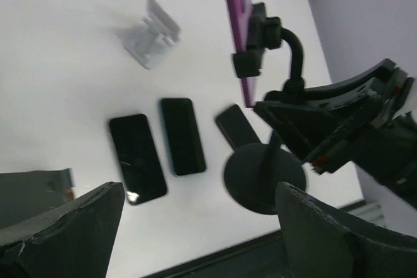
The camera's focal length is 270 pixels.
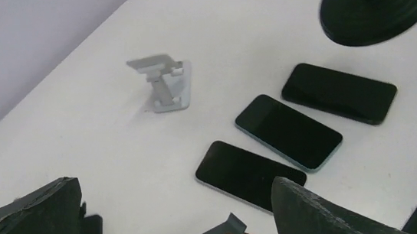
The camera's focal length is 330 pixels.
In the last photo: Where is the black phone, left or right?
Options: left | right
right
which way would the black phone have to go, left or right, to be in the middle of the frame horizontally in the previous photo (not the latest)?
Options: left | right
right
